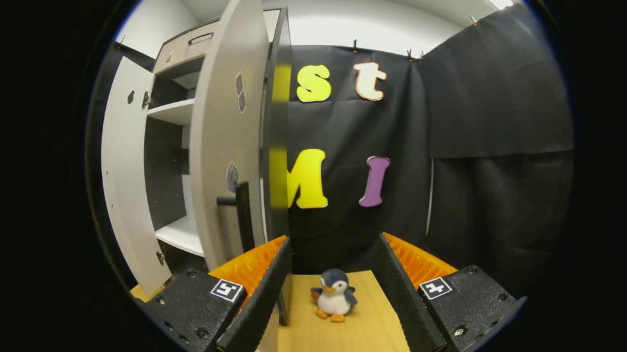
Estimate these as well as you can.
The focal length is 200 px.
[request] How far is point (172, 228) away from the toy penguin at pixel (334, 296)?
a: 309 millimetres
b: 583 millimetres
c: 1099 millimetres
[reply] b
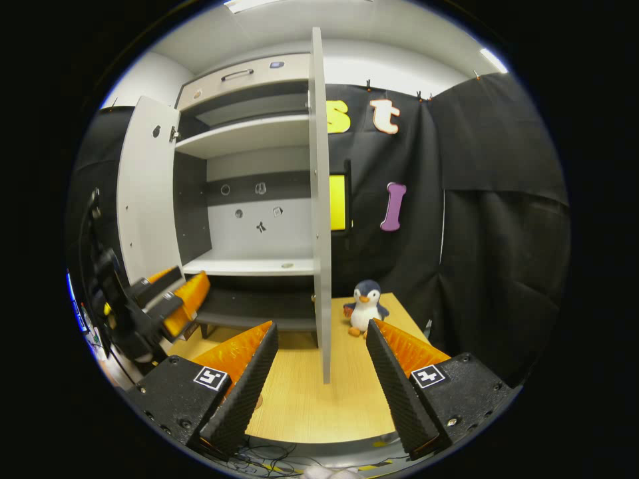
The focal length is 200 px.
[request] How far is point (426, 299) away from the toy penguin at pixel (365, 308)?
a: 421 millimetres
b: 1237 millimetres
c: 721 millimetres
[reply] c
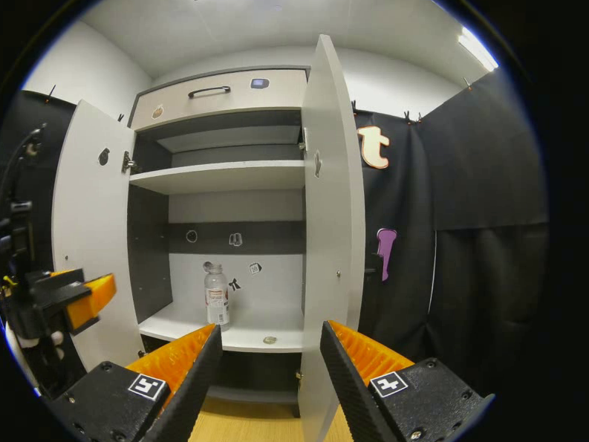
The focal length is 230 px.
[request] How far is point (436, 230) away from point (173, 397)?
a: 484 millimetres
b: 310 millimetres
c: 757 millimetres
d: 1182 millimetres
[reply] d
